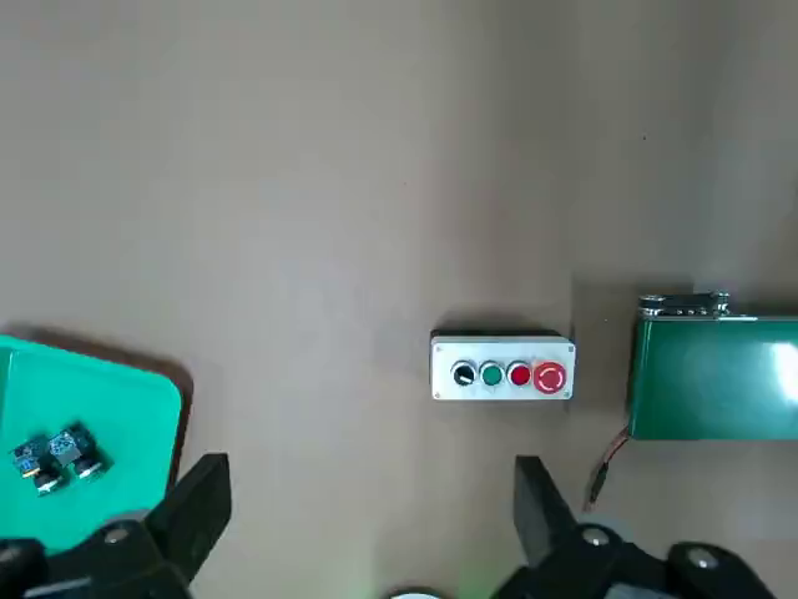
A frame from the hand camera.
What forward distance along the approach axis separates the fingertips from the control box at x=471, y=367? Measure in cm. 41.3 centimetres.
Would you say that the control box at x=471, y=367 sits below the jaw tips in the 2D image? No.
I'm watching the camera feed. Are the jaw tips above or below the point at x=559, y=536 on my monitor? Above.
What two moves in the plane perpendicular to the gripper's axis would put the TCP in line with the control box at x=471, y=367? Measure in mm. Right: 85 millimetres, down: 74 millimetres.
